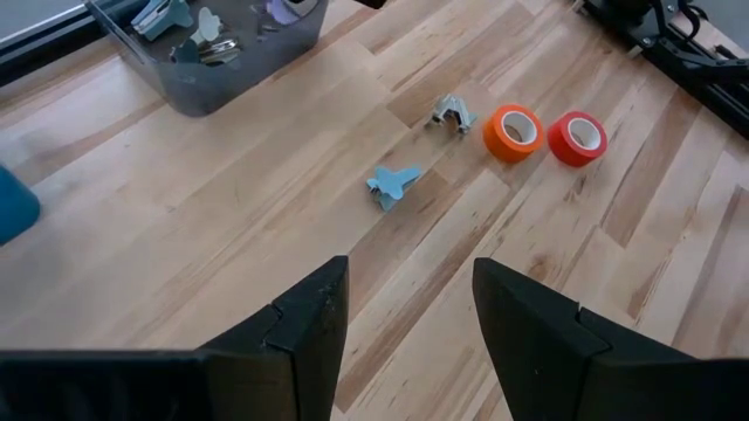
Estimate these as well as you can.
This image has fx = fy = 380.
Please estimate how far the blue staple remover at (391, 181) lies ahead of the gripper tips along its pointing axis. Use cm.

25

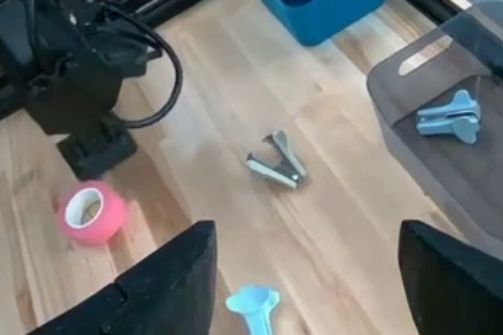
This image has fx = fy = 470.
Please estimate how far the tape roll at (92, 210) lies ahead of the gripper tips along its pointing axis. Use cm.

34

